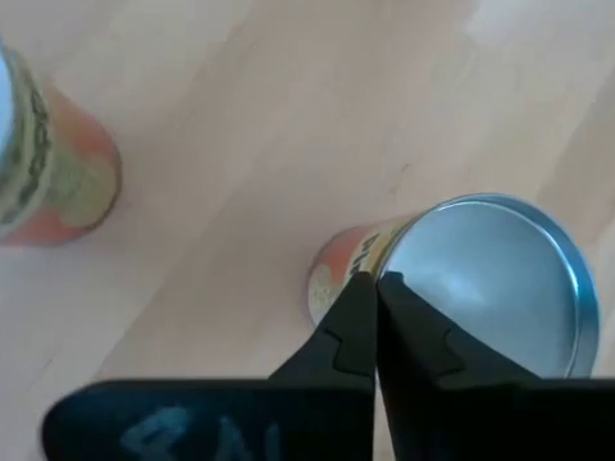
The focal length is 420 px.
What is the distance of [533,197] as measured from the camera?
23.8cm

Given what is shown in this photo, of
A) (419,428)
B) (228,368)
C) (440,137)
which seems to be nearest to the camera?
(419,428)

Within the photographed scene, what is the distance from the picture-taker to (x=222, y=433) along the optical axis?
0.116ft

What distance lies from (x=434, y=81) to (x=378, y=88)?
3.4 cm

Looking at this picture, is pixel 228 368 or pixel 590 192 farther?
pixel 590 192

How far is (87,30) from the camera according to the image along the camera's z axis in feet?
0.653

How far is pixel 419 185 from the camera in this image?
226 millimetres

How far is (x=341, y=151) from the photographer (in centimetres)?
21.9

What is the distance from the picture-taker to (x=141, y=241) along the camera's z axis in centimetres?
19.9

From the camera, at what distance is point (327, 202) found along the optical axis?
216 mm

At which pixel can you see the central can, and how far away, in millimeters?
(482, 288), 120 millimeters

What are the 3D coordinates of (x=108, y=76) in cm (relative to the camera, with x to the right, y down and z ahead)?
(-9.4, -7.3, 20.0)

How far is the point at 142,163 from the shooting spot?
0.201 m

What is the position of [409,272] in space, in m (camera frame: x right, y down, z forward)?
(0.029, 0.012, 0.116)

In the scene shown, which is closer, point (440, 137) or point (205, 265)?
point (205, 265)

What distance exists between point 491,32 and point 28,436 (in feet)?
1.030

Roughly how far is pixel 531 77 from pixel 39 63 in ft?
0.859

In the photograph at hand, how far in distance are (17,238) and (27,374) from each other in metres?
0.077
